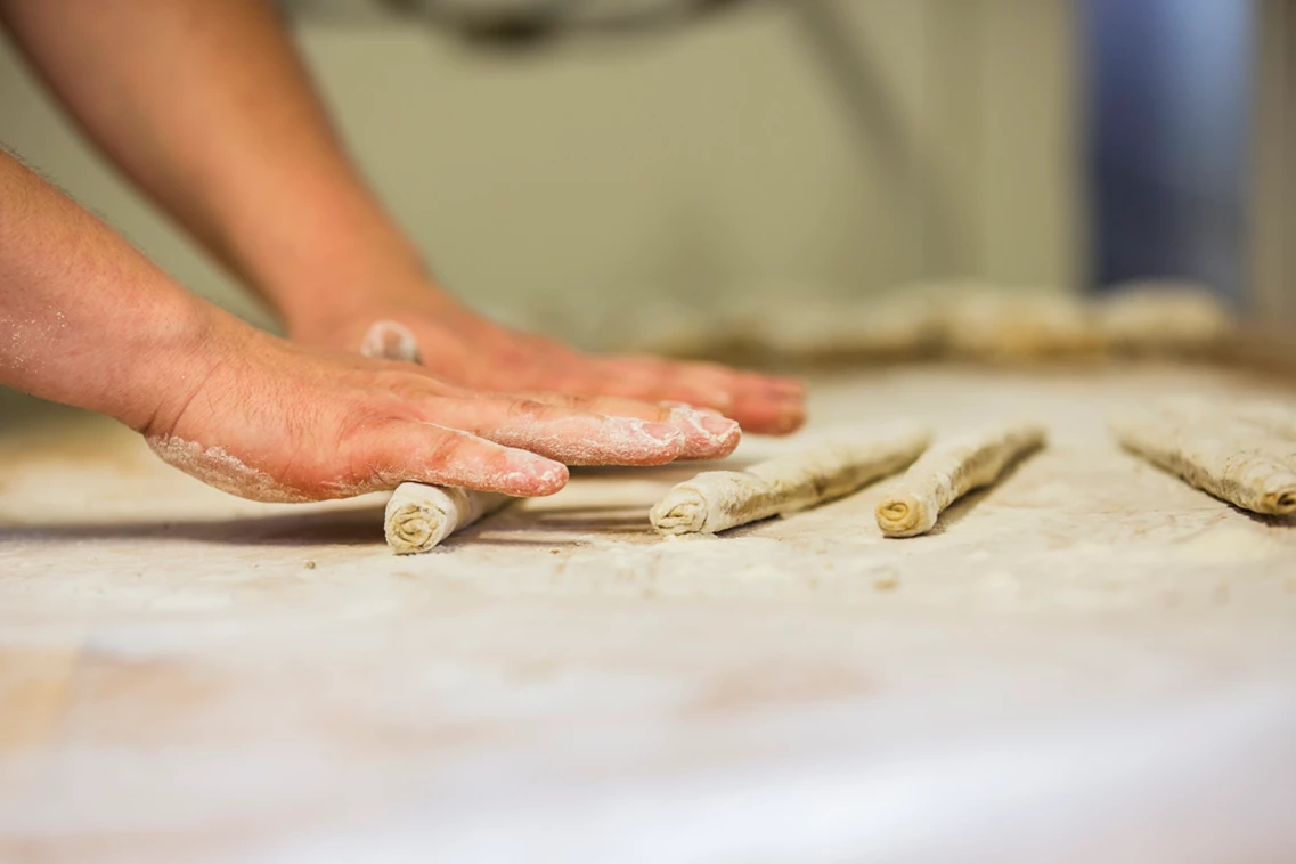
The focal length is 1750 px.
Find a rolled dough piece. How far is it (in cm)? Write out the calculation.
Position in the image: (784, 483)
Edge pixels: (652, 522), (929, 439)
Apparent span = √((929 - 652)² + (522 - 439)²) = 289 px
Actual span ≈ 9.5 cm
Distance = focal length × actual span / apparent span = 1750 × 9.5 / 289 = 57.5 cm
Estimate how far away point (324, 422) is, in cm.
54.6
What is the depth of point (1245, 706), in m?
0.412
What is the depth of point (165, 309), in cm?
54.9
